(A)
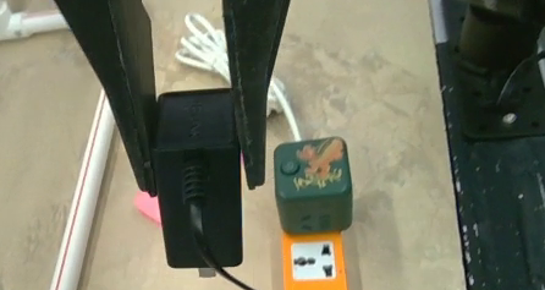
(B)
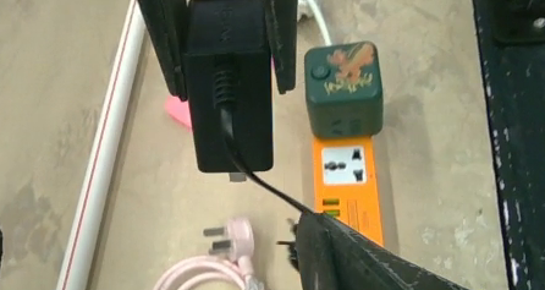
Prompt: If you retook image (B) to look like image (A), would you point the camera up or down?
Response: Up.

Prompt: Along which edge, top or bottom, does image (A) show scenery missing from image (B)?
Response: Top.

